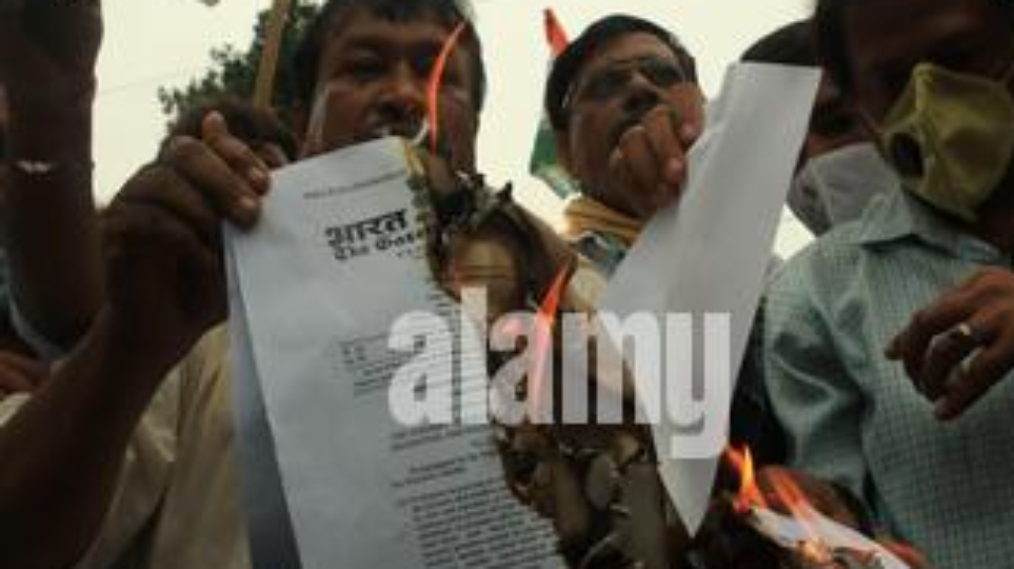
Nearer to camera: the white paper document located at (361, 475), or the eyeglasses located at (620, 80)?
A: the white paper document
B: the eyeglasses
A: the white paper document
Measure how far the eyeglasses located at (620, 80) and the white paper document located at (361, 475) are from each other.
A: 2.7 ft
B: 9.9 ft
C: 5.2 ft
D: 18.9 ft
A: 2.7 ft
